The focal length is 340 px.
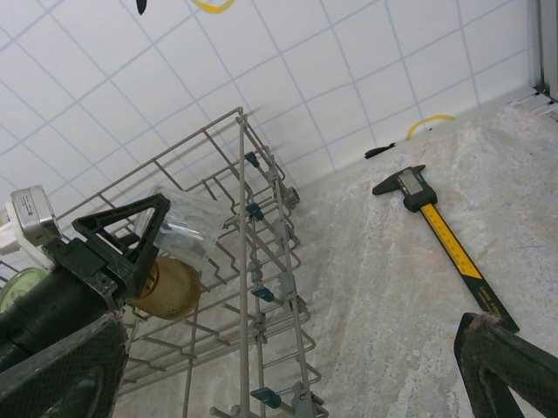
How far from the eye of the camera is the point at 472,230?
0.35 m

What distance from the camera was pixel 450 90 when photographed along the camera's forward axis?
47.8cm

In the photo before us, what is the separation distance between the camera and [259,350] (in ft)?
1.15

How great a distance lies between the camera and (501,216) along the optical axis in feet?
1.12

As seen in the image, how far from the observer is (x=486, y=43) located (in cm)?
43.9

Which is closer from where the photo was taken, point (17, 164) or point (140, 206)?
point (140, 206)

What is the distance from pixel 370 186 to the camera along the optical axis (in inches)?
18.41

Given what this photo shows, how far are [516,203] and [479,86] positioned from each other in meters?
0.22

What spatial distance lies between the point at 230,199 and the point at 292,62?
0.23 metres

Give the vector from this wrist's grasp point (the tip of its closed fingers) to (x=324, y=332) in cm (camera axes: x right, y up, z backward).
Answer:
(4.2, -9.3, -25.8)

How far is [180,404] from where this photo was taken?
38.1 cm

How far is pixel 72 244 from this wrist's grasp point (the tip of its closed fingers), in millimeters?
221

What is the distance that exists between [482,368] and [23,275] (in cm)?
43.8

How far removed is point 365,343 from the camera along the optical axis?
32.3 centimetres

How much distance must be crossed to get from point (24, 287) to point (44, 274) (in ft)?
0.07

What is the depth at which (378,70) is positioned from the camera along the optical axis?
459 millimetres

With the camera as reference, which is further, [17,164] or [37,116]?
[17,164]

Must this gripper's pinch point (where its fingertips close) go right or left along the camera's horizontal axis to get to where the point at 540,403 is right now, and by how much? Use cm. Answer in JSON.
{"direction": "right", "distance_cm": 4.7}

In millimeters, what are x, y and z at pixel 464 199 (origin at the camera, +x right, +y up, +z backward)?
(202, 11, -377)

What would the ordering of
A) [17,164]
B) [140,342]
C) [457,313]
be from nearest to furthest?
[457,313] → [140,342] → [17,164]

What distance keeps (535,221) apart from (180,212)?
13.32 inches

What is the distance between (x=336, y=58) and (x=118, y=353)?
1.455ft

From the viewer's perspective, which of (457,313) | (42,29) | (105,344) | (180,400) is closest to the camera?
(105,344)

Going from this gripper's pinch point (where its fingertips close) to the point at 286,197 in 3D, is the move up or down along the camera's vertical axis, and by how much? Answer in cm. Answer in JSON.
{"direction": "up", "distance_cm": 5.2}

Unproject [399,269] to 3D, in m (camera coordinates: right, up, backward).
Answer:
(0.123, -0.063, -0.358)

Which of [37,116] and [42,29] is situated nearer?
[42,29]

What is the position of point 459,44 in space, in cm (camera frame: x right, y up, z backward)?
(23.0, 21.5, -43.9)
